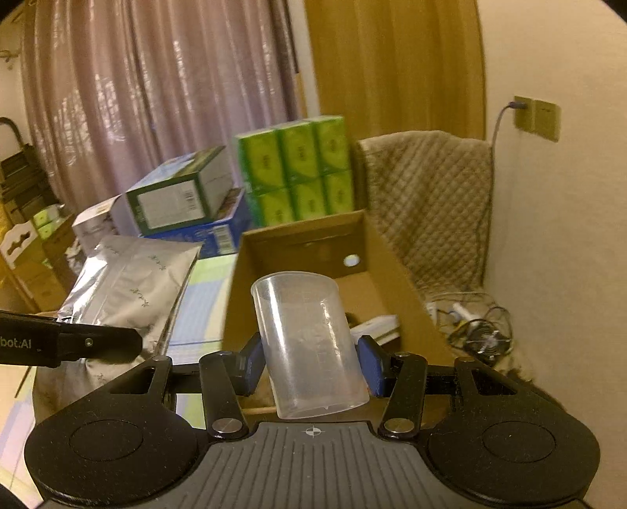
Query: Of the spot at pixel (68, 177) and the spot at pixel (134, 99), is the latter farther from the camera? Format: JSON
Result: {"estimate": false}
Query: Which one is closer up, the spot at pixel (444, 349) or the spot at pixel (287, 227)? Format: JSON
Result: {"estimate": "spot at pixel (444, 349)"}
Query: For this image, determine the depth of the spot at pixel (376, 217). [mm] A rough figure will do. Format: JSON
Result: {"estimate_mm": 780}
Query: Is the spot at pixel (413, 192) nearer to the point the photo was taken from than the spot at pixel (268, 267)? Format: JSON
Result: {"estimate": false}
